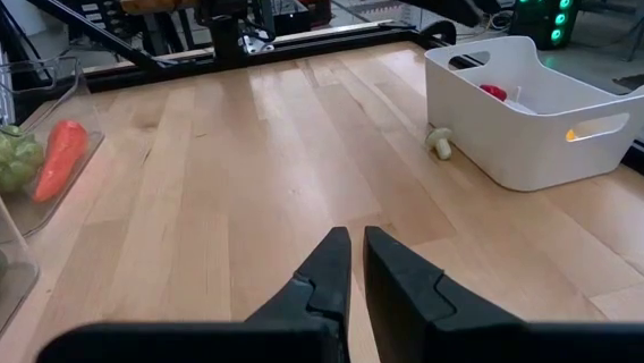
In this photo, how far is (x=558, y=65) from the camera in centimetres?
281.7

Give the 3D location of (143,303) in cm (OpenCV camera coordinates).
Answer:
(-13.2, 9.0, 27.2)

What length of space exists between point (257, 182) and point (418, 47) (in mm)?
492

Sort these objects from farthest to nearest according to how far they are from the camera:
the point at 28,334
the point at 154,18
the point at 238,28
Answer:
the point at 154,18 > the point at 238,28 > the point at 28,334

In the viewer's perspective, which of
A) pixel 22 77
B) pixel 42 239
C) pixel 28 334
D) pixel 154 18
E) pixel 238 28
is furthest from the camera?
pixel 154 18

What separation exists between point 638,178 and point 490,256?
18.2 cm

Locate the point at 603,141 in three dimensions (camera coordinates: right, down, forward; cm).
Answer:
(24.1, -3.4, 31.8)

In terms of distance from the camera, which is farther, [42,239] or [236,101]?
[236,101]

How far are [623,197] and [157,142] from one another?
0.508 m

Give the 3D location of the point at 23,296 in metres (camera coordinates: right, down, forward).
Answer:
(-0.234, 0.090, 0.287)

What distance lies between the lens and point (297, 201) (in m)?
0.355

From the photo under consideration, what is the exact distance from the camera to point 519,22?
3.291 m

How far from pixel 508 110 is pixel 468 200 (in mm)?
84

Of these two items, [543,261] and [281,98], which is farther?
[281,98]

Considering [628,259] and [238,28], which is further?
[238,28]

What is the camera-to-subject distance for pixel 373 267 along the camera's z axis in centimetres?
9.4

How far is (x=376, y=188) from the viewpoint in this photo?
1.181 feet

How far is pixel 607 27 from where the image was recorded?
3397mm

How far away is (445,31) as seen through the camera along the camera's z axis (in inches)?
28.27

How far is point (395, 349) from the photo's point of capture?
80 mm

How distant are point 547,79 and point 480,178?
0.168m

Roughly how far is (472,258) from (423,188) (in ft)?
0.297

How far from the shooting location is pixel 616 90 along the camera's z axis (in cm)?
238.6
